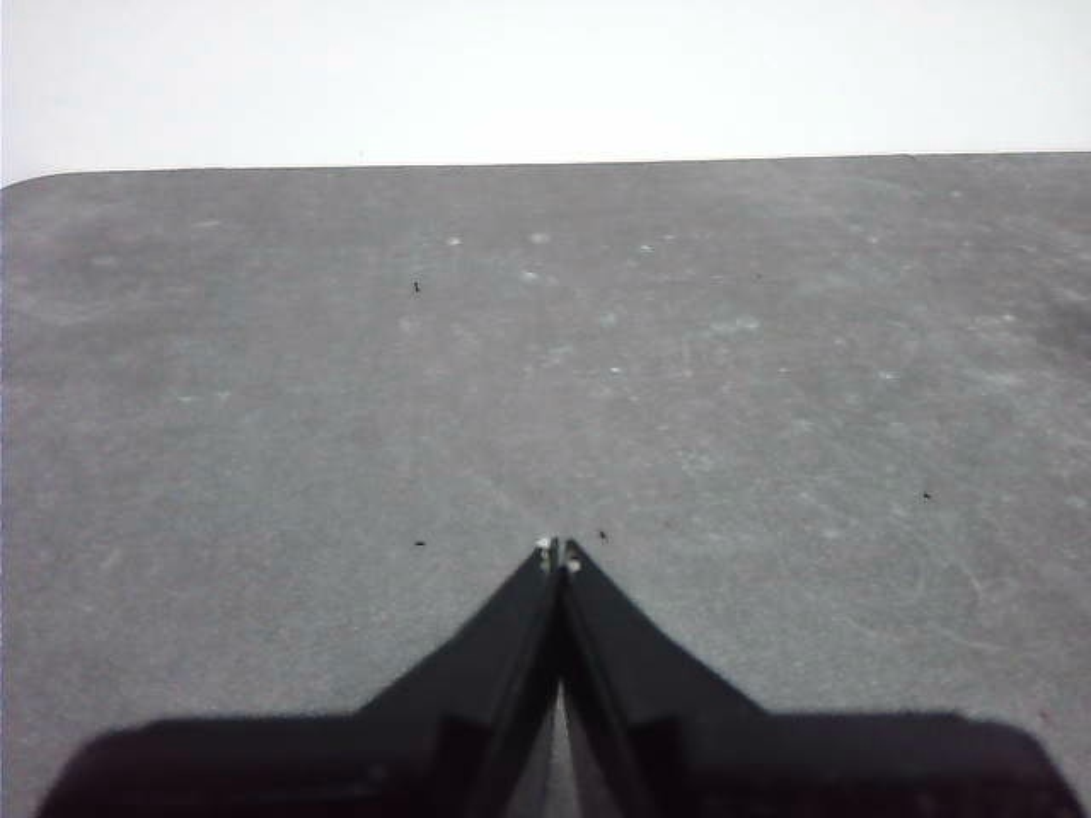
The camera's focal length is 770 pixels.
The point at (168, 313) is 0 cm above the table.
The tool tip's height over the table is 12 cm.
